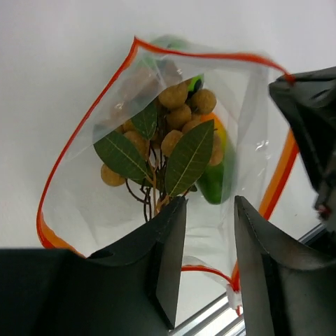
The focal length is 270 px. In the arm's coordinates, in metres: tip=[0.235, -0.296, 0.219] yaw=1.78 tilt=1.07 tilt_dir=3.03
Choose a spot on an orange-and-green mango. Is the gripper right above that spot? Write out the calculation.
Orange-and-green mango: at (214, 175)
Spot straight below the gripper: (123, 201)
Offset right in the image ≈ 0.087 m
Offset up in the image ≈ 0.030 m
Image right, in the arm's axes = (cos(yaw), sin(yaw)) = (cos(1.78), sin(1.78)) = (-0.208, 0.978)
Image up, in the arm's axes = (-sin(yaw), cos(yaw)) = (-0.978, -0.208)
Move = offset right × image right + offset up × image up = 0.087 × (-0.208, 0.978) + 0.030 × (-0.978, -0.208) = (-0.047, 0.079) m
New position = tip + move = (0.235, -0.296) + (-0.047, 0.079) = (0.188, -0.217) m
Distance to move = √((-0.047)² + 0.079²) = 0.092 m
Lined up (within 0.02 m)? 0.092 ≥ 0.02, so no
